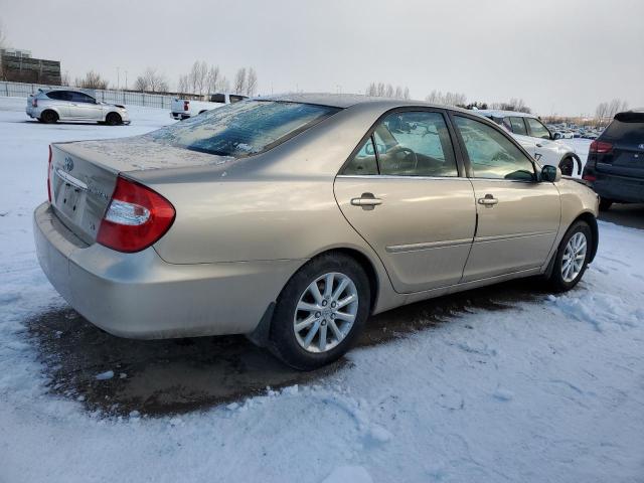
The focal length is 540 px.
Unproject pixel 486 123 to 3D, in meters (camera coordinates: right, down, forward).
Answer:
(1.22, -0.87, 3.96)

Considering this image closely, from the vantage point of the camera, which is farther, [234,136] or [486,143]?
[486,143]

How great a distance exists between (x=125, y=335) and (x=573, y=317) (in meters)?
3.30

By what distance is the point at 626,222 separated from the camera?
822 centimetres

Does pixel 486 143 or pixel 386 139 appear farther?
pixel 486 143

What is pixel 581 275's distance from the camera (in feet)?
15.9

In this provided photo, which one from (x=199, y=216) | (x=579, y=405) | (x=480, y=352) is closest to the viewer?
(x=199, y=216)

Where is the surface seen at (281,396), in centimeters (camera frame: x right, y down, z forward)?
(-21, 79, 274)

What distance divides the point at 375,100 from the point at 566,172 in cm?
1083

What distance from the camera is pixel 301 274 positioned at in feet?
9.14

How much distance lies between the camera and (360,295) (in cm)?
310

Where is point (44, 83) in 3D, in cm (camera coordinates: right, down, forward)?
(-3509, -2006, 6794)

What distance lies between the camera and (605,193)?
8.02 metres

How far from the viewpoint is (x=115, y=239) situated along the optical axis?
2406 millimetres

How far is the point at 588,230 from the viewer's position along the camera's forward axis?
4.83 meters

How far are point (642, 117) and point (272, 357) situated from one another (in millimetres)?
7100

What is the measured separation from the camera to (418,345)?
3.44 metres

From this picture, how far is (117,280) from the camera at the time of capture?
2338mm

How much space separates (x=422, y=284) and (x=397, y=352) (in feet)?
1.54

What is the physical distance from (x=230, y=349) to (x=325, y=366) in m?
0.59

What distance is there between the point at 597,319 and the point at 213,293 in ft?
9.98

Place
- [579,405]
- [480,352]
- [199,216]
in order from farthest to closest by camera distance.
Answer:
[480,352] → [579,405] → [199,216]

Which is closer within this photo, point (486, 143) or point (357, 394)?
point (357, 394)
